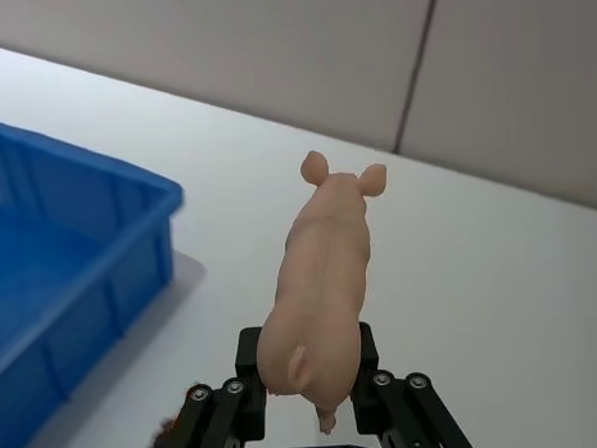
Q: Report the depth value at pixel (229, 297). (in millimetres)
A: 337
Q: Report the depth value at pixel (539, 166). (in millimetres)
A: 457
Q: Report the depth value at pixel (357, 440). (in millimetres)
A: 272
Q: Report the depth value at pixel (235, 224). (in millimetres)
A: 395
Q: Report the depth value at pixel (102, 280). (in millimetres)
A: 254
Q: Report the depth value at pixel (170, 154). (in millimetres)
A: 459
